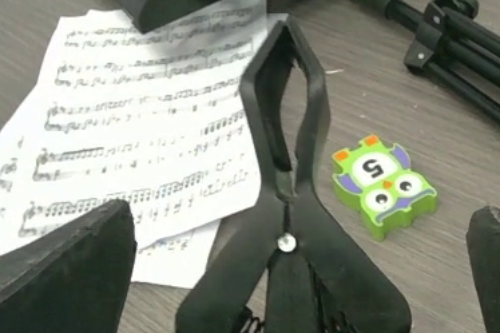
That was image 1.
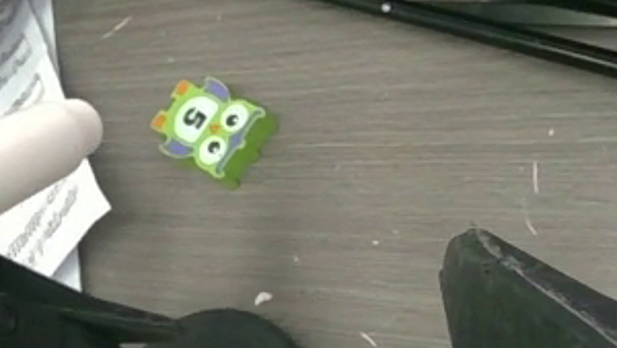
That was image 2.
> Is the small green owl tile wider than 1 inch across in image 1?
yes
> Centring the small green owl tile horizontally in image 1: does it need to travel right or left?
left
